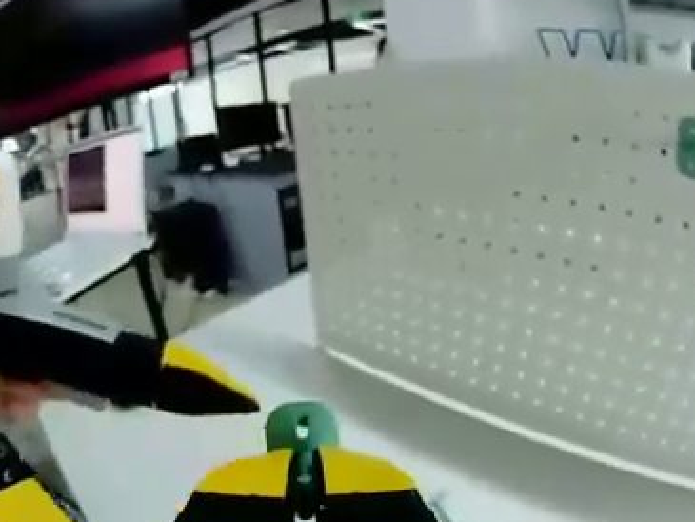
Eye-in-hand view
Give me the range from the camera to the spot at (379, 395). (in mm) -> 480 millimeters, roughly.
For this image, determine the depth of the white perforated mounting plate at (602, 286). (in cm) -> Approximately 29.6 centimeters.
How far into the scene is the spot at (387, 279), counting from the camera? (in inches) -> 17.9 inches, roughly.
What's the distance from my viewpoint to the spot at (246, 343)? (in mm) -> Maybe 608 millimeters.
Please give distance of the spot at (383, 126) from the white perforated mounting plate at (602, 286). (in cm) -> It's about 25.7 centimeters.
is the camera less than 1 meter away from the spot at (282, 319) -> yes
